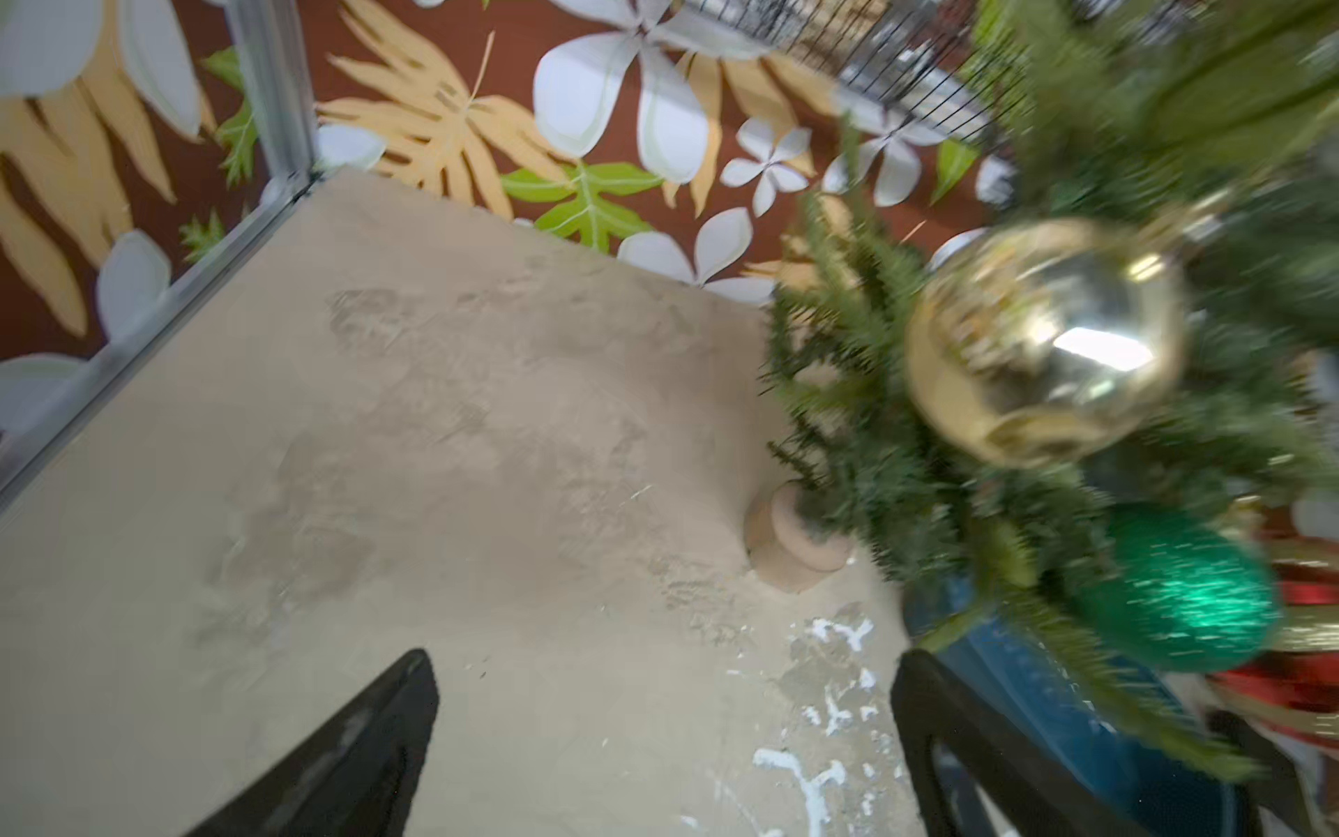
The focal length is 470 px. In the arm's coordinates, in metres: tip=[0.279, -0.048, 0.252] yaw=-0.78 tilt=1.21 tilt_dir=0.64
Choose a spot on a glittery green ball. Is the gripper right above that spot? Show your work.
Glittery green ball: at (1183, 612)
Spot straight below the gripper: (518, 788)
Gap right in the image ~ 0.183 m
Gap up in the image ~ 0.031 m
Image right, in the arm's axes = (cos(yaw), sin(yaw)) = (cos(-0.78), sin(-0.78)) = (0.711, -0.703)
Image up, in the arm's axes = (-sin(yaw), cos(yaw)) = (0.703, 0.711)
Move = gap right * image right + gap up * image up = 0.183 * (0.711, -0.703) + 0.031 * (0.703, 0.711) = (0.152, -0.107) m
Goal = tip + move = (0.279, -0.048) + (0.152, -0.107) = (0.431, -0.155) m
Distance to move = sqrt(0.152**2 + (-0.107)**2) = 0.186 m
Lined up (within 0.02 m)? 0.186 >= 0.02, so no
